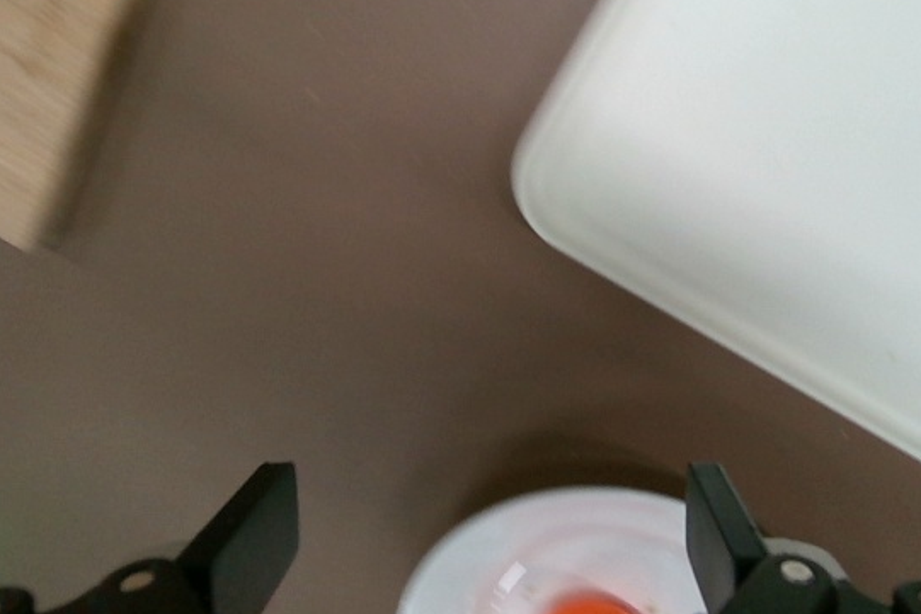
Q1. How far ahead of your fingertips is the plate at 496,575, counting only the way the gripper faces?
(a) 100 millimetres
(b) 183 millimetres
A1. b

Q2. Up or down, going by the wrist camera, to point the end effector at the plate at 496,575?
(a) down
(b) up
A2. a

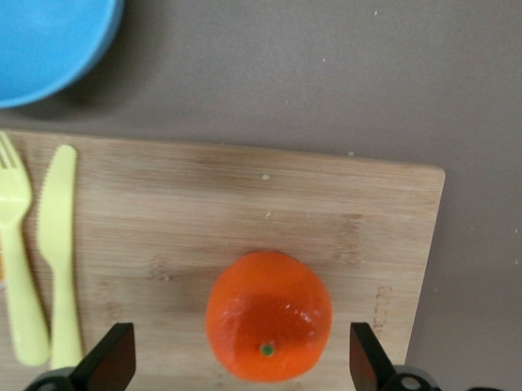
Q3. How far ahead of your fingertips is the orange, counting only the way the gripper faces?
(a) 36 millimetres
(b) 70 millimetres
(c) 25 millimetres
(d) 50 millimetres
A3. c

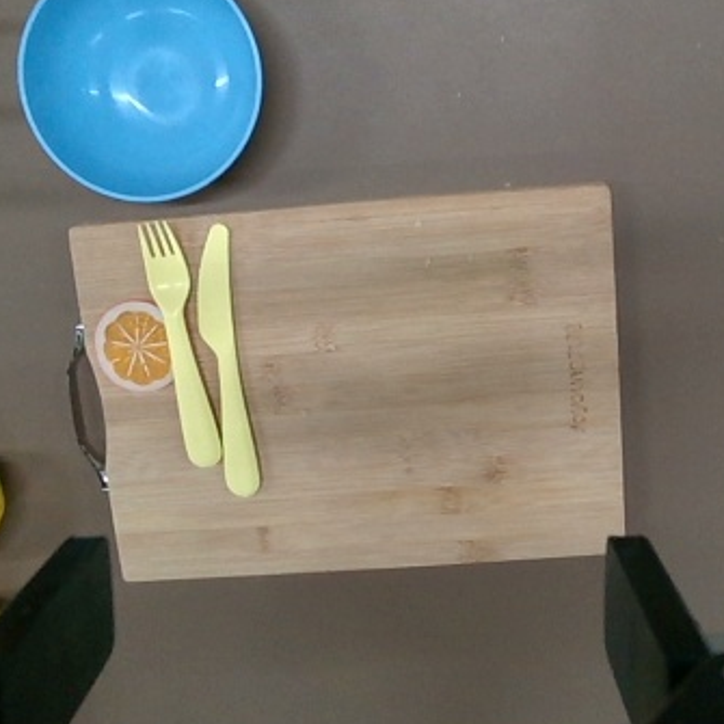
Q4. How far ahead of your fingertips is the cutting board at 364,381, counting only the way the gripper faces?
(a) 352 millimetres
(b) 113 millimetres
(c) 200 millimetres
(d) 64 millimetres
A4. a

